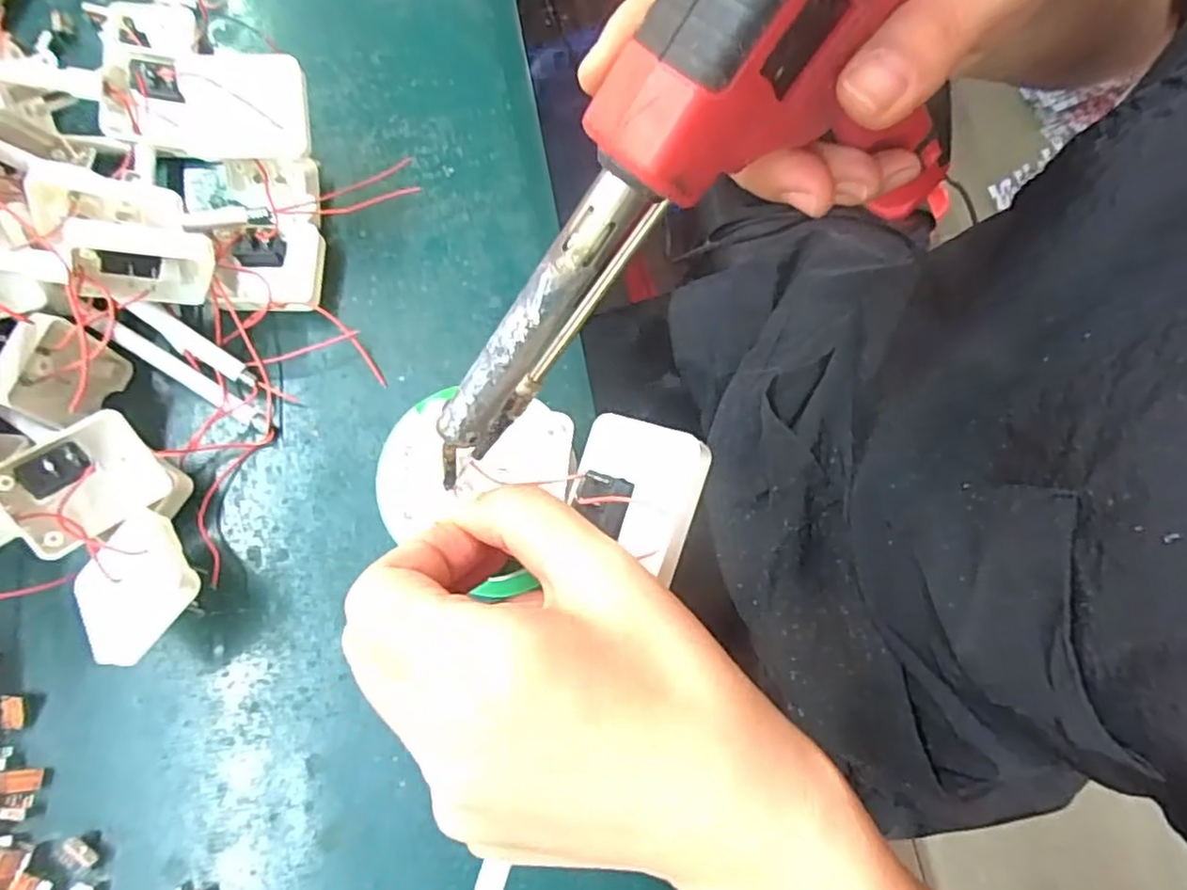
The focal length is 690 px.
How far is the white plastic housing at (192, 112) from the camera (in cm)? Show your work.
Edge pixels: (100, 103), (308, 109)
Actual size ≈ 8.5 cm
Apparent size = √((308 - 100)² + (109 - 103)²) = 208 px
Distance from the camera = focal length × actual size / apparent size = 690 × 8.5 / 208 = 28.2 cm
